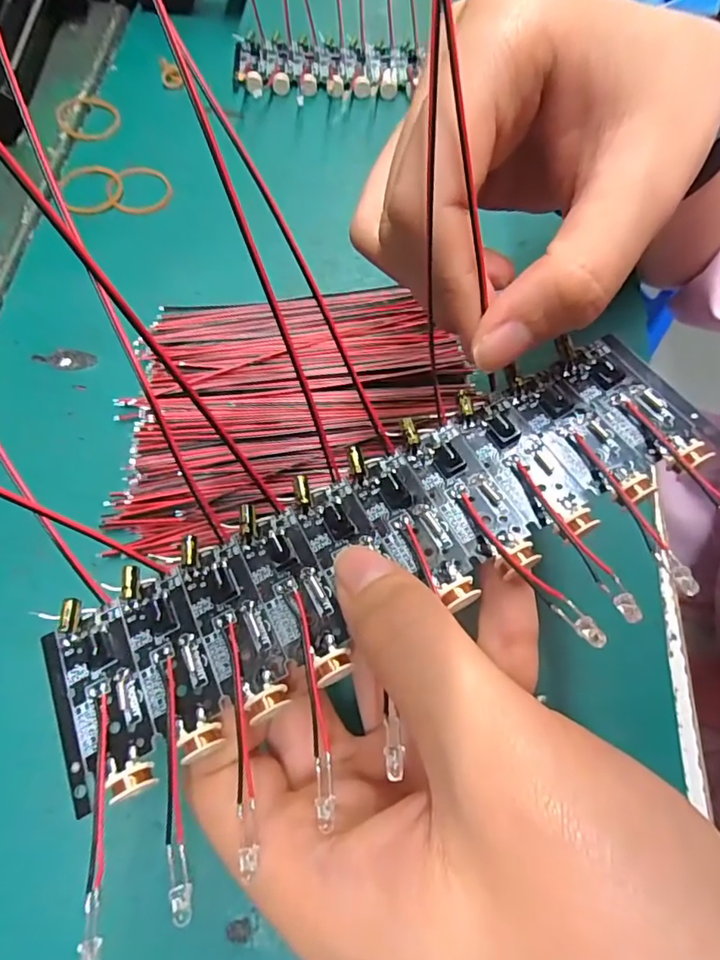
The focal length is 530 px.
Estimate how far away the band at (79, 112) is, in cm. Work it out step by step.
Edge pixels: (56, 117), (121, 117)
Physical size ≈ 3.5 cm
Apparent size = 121 - 56 = 65 px
Distance from the camera = focal length × physical size / apparent size = 530 × 3.5 / 65 = 28.5 cm
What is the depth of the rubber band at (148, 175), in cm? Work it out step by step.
Edge pixels: (121, 190), (173, 190)
Physical size ≈ 2.7 cm
Apparent size = 173 - 121 = 52 px
Distance from the camera = focal length × physical size / apparent size = 530 × 2.7 / 52 = 27.5 cm
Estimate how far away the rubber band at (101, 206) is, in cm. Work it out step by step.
Edge pixels: (60, 187), (123, 187)
Physical size ≈ 3.2 cm
Apparent size = 123 - 60 = 63 px
Distance from the camera = focal length × physical size / apparent size = 530 × 3.2 / 63 = 26.9 cm
